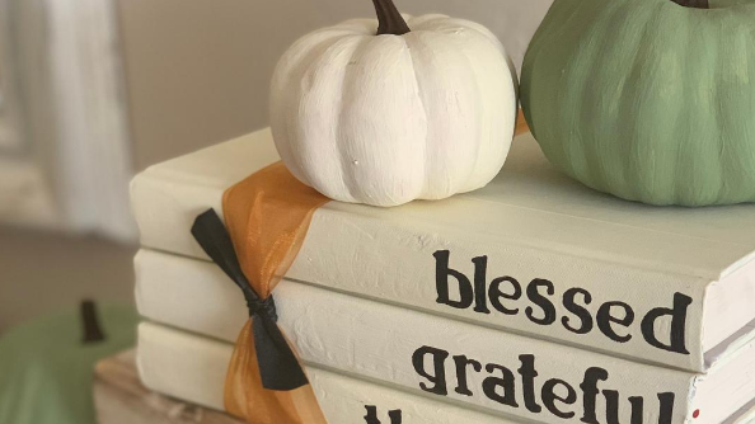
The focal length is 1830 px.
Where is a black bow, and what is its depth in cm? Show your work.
Location: (258, 306)
Endpoints: (204, 213), (292, 389)
Span in the image = sqrt((292 - 204)**2 + (389 - 213)**2) = 197 px
Actual span ~ 7.8 cm
Distance from the camera = focal length * actual span / span in the image = 1830 * 7.8 / 197 = 72.5 cm
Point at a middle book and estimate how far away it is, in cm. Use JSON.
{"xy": [523, 361], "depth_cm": 65.8}
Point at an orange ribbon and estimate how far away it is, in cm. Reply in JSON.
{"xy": [266, 262], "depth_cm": 71.3}
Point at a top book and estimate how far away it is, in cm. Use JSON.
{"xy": [558, 250], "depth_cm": 64.1}
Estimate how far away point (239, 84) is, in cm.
101.6
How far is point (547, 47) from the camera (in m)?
0.675
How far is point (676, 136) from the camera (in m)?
0.646
